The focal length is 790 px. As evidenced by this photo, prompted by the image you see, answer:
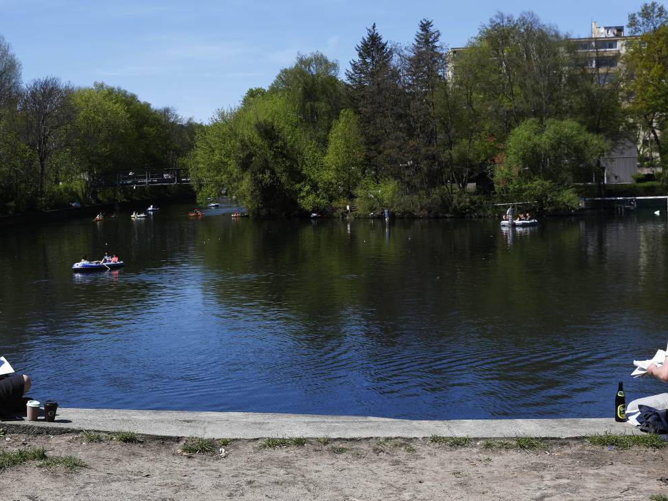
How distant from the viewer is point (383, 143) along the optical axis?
7524 cm

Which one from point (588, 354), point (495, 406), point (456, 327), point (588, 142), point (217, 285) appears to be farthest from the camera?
point (588, 142)

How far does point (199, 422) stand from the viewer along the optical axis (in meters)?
9.40

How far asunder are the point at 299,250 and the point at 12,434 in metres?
39.7

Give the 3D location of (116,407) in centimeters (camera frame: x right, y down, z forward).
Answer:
(-437, 315, 1562)

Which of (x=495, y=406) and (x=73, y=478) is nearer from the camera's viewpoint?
(x=73, y=478)

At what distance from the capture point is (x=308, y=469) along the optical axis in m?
7.77

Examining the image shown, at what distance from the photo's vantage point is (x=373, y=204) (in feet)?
248

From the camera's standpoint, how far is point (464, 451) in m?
8.32

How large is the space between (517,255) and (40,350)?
27485 millimetres

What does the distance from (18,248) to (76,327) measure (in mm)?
32433

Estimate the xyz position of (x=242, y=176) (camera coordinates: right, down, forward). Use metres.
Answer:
(-9.32, -7.52, 79.64)

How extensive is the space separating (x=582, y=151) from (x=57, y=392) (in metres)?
61.0

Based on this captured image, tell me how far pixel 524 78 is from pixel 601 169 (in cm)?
1140

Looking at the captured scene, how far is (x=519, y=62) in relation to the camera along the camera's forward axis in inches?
2977

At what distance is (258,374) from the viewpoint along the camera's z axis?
60.6 ft

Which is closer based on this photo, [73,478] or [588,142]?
[73,478]

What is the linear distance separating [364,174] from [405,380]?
208 feet

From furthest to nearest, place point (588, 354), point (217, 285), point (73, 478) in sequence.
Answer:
point (217, 285)
point (588, 354)
point (73, 478)

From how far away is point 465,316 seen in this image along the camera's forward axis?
2523 cm

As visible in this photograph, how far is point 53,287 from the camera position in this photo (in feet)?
114

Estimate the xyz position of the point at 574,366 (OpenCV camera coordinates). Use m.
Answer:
(5.54, 2.68, 18.37)

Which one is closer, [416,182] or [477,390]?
[477,390]
